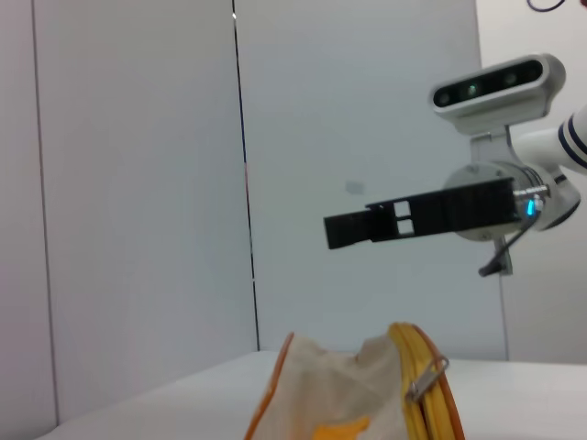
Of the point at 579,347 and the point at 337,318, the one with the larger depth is the point at 579,347.
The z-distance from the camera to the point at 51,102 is 68.5 centimeters.
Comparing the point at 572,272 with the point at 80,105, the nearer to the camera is the point at 80,105.
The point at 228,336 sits 91.0 centimeters from the camera.
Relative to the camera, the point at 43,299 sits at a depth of 65.0 centimeters.
